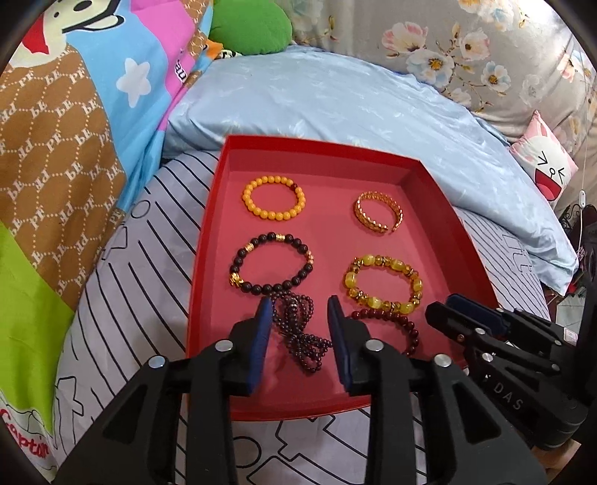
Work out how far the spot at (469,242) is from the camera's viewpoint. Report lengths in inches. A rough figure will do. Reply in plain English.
About 7 inches.
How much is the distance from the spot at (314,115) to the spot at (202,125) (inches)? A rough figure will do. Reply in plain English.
That's roughly 6 inches.
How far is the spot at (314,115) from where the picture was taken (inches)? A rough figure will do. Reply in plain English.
Estimated at 12 inches.
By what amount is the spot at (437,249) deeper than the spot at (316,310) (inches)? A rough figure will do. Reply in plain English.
2 inches more distance.
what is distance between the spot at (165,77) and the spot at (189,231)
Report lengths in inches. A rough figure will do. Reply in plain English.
~9 inches
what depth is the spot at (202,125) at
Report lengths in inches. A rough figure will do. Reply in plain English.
Somewhere near 10 inches.
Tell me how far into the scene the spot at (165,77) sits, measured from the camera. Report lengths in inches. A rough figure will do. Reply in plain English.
Looks like 9 inches.
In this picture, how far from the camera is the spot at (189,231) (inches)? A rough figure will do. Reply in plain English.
8 inches, roughly.
